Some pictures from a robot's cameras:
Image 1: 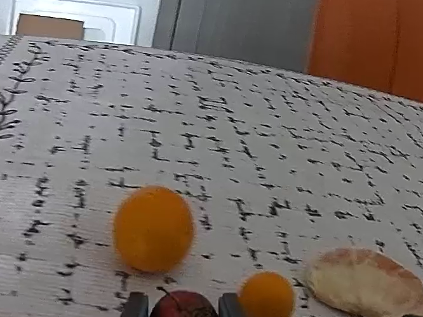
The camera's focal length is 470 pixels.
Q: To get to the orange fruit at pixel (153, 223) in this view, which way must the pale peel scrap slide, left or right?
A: Left
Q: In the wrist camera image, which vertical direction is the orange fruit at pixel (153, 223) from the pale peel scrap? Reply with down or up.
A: Up
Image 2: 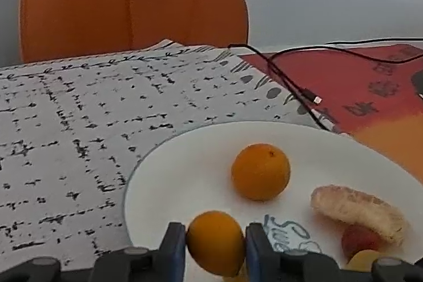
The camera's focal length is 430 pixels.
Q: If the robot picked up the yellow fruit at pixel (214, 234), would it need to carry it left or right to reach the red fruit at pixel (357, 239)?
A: Right
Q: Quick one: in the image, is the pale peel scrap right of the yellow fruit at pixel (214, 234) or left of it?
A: Right
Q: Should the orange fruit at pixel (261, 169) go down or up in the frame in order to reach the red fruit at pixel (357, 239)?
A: Down
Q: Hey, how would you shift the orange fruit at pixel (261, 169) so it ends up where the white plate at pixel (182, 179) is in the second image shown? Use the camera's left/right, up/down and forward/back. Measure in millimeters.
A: Left by 53 millimetres / down by 7 millimetres / back by 3 millimetres
